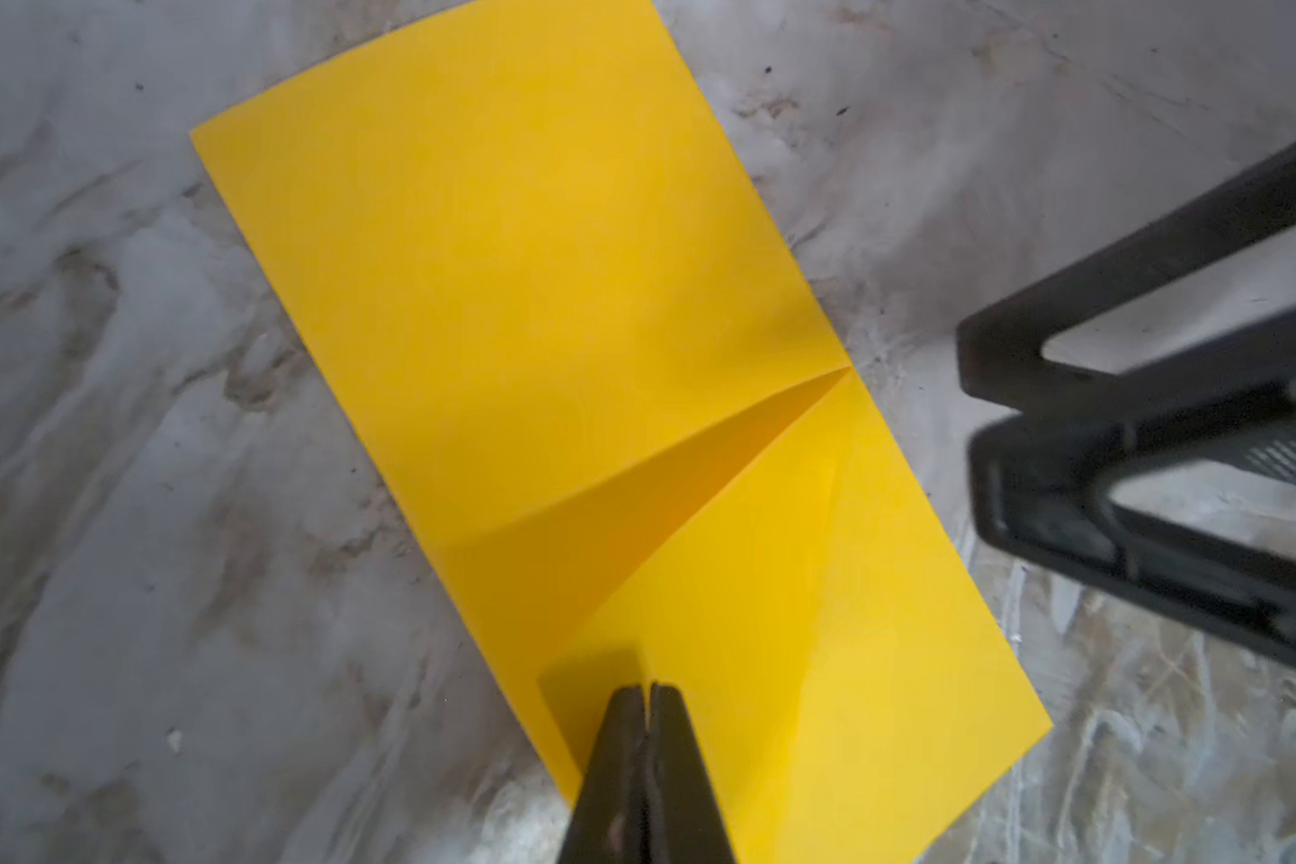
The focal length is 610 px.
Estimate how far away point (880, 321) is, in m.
0.143
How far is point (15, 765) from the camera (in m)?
0.102
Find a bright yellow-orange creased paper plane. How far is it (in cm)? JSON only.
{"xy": [493, 199], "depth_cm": 12.7}
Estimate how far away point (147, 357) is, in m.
0.112
